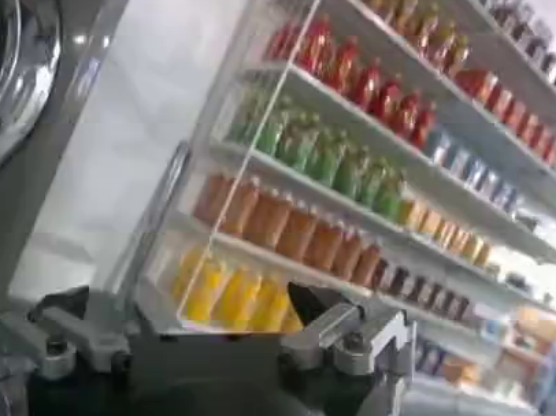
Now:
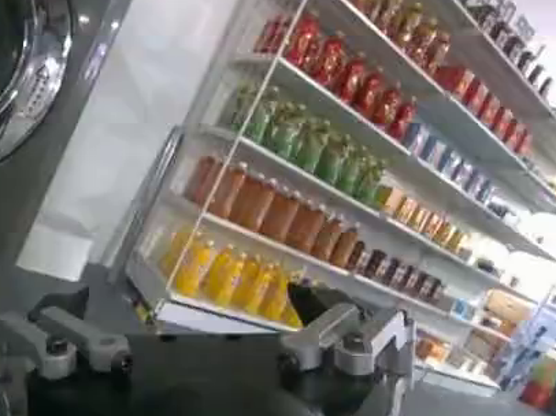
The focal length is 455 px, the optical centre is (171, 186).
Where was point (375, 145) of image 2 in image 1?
[395, 156]
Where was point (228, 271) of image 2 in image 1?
[242, 295]
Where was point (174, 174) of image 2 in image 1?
[182, 193]
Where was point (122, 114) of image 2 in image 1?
[126, 131]
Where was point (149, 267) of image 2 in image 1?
[159, 293]
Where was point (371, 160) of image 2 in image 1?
[391, 172]
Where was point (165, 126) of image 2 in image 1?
[170, 143]
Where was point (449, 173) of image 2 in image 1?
[474, 183]
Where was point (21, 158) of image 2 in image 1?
[8, 174]
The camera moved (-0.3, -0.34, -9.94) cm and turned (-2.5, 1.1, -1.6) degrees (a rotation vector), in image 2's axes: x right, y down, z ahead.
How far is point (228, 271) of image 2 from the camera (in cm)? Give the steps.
In image 1: (242, 295)
Lens distortion: small
Corrected for the turn = (242, 295) rotated by (2.5, -1.1, 1.6) degrees = (230, 276)
Shift in y = 276 - 271 = 5 px, too small to triangulate
Depth ≈ 173.6 cm
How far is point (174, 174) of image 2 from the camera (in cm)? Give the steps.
In image 1: (182, 193)
Lens distortion: small
Corrected for the turn = (182, 193) rotated by (2.5, -1.1, 1.6) degrees = (173, 173)
Shift in x = 173 - 174 = -1 px, too small to triangulate
Depth ≈ 184.5 cm
